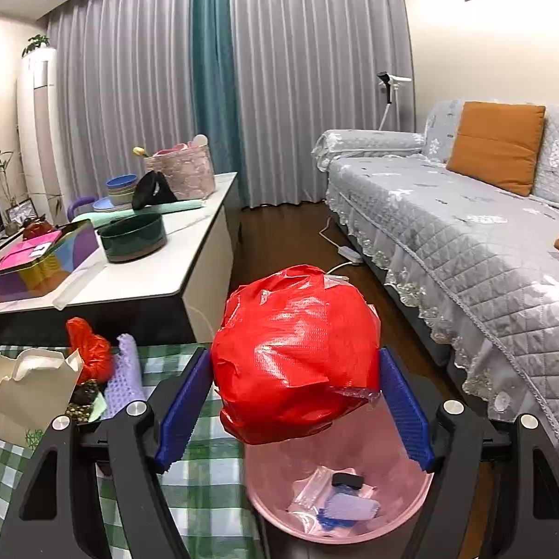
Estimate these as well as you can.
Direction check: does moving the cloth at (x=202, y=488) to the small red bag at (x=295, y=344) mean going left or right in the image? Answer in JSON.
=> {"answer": "right"}
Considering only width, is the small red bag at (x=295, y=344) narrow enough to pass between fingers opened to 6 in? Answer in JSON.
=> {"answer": true}
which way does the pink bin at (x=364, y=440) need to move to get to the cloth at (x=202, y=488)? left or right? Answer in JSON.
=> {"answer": "left"}
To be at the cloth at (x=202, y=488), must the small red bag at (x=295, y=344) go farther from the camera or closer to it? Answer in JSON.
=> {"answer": "farther"}
